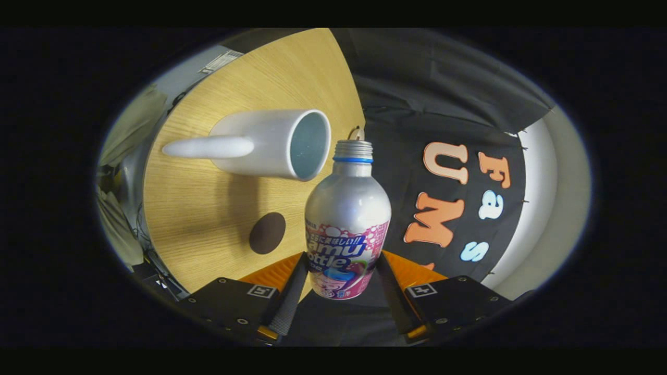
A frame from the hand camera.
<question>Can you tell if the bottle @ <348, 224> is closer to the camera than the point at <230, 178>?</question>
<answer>yes</answer>
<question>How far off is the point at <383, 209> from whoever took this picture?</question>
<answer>11 cm</answer>
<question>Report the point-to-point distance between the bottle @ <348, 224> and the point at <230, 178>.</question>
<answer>14 cm</answer>
